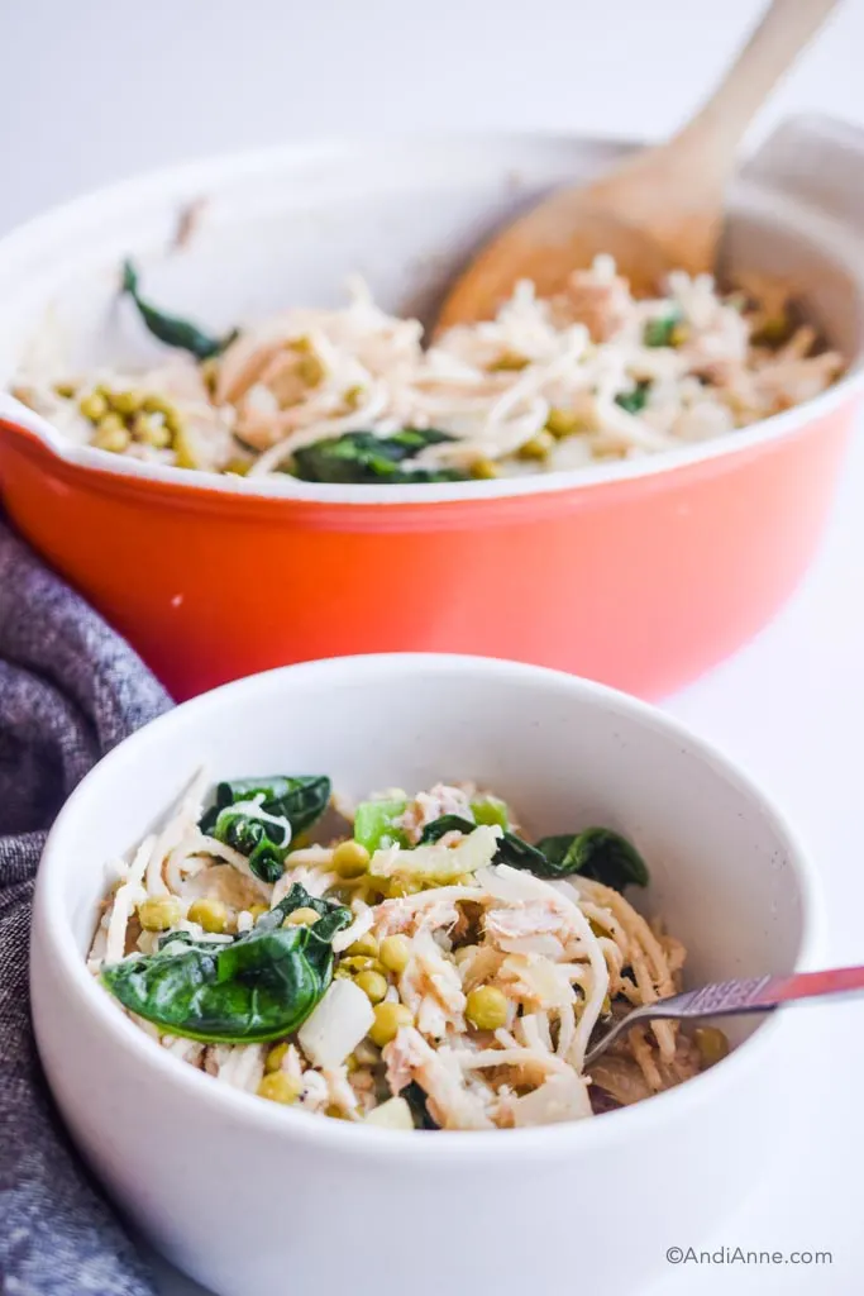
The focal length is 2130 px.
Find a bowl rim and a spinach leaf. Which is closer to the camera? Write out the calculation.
Bowl rim: at (356, 1133), depth ≈ 36.0 cm
Spinach leaf: at (234, 977), depth ≈ 41.3 cm
Depths: 36.0 < 41.3
Closer to the camera: bowl rim
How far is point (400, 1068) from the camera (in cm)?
40.1
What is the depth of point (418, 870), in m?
0.442
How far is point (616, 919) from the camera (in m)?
0.452
